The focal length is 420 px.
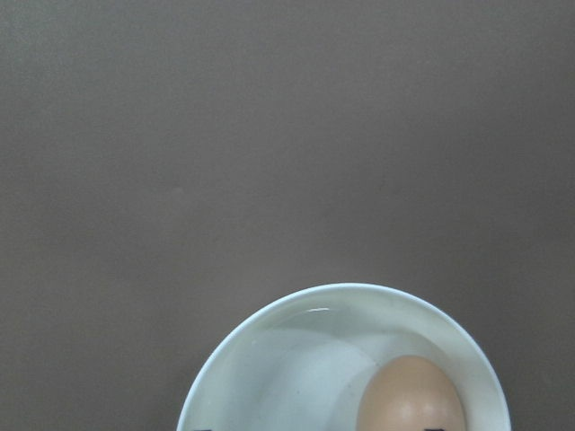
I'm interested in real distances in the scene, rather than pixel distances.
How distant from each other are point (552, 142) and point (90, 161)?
216 millimetres

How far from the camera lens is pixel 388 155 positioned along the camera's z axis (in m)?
0.20

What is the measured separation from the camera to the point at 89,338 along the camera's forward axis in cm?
17.9

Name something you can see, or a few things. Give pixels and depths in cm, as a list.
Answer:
- bowl [288,359]: 18.2 cm
- egg [411,397]: 15.8 cm

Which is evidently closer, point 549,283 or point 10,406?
point 10,406

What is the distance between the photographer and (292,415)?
18.1cm

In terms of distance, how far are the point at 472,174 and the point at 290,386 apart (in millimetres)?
128

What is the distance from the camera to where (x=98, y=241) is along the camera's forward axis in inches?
7.12

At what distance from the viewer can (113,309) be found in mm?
180

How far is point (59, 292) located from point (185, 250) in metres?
0.06

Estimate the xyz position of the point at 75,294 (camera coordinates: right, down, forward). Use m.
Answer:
(-0.091, 0.033, 0.179)

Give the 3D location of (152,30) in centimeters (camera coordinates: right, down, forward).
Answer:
(-6.1, -8.4, 18.7)

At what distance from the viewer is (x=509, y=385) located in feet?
0.64

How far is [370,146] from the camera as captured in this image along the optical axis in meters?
0.19

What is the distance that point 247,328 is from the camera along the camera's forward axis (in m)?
0.16

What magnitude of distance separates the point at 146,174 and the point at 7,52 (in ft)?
0.26
